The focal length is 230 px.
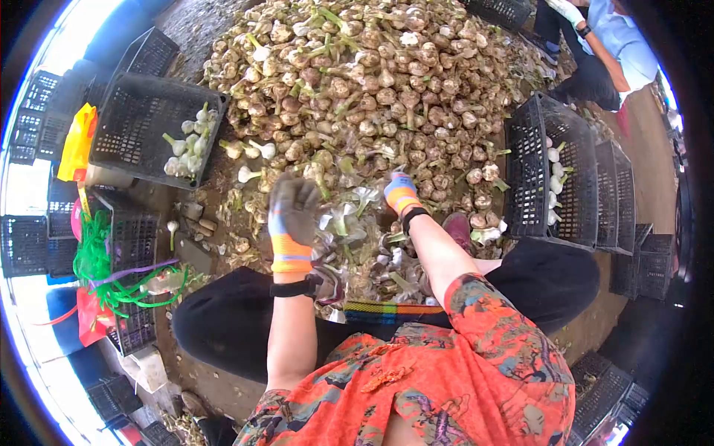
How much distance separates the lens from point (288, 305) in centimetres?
32.0

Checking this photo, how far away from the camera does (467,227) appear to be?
599 millimetres

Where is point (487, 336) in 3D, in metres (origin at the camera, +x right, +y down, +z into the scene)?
(0.152, 0.121, 0.186)

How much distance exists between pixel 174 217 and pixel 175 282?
25.6cm

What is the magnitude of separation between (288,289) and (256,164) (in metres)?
0.516

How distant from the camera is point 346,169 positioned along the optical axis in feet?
2.085

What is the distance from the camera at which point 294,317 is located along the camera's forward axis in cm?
31.4

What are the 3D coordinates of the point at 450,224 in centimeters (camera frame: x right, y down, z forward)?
(30.3, 0.5, 60.7)

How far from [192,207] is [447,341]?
87.9cm

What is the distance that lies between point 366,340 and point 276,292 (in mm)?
174

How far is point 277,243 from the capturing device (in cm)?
33.7

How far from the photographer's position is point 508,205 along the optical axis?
611 mm

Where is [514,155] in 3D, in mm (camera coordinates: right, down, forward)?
(563, -224, 582)

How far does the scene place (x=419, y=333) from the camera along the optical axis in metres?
0.339

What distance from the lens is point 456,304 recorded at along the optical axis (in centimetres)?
26.1

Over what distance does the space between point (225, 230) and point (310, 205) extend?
450 millimetres

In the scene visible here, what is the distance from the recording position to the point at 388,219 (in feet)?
2.199
